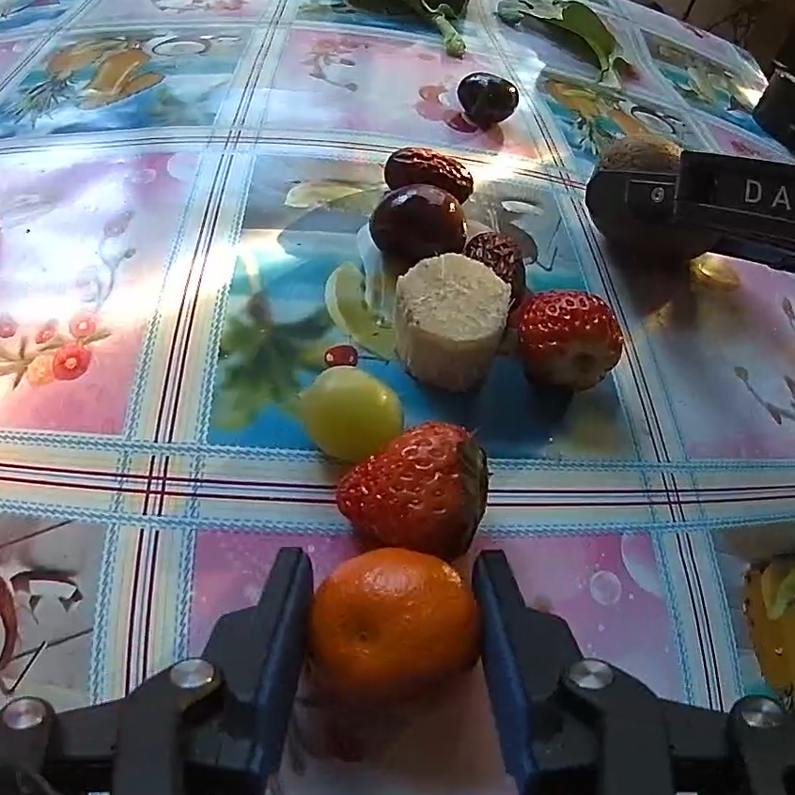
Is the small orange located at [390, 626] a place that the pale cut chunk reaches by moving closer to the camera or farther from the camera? closer
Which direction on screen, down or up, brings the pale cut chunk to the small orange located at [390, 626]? down
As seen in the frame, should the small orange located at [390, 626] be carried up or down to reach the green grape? up
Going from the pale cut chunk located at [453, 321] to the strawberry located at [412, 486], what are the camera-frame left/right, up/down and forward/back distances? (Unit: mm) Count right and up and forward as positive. -12, -38, -33
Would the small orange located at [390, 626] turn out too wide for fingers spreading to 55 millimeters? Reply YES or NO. NO.
